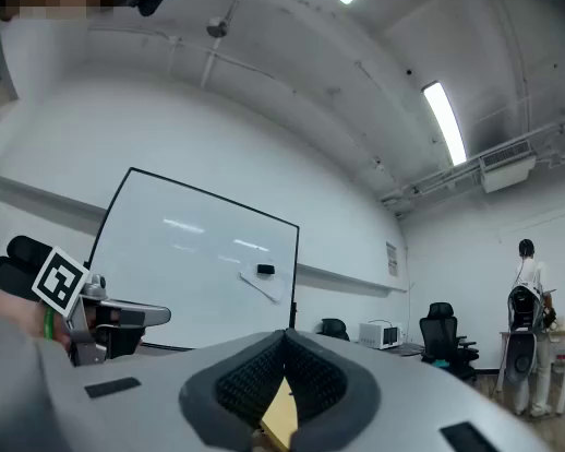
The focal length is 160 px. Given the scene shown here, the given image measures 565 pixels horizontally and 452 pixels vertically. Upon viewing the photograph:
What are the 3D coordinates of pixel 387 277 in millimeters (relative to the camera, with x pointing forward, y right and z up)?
(2102, 1565, -733)

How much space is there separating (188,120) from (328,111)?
1.48m

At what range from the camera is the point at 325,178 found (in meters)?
2.01

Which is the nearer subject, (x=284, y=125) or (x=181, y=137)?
(x=181, y=137)

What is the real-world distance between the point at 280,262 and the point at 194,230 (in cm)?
56.9

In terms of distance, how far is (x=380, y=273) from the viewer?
2.01 meters

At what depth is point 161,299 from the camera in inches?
25.53

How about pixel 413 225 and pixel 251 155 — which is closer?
pixel 251 155

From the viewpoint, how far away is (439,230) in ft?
7.67

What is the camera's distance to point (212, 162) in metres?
1.25

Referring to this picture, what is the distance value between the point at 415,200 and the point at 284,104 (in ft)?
9.39

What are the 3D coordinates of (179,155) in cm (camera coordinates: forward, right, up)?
(111.9, -77.5, 55.1)

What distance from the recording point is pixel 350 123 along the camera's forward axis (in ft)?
6.37

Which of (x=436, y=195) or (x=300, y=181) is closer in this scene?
(x=300, y=181)

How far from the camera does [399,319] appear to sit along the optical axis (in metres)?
2.15

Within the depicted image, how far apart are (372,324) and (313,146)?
2.24 meters

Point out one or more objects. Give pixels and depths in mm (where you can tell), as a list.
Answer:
- whiteboard [201,260]: 821 mm
- person [527,270]

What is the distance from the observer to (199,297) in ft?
2.45
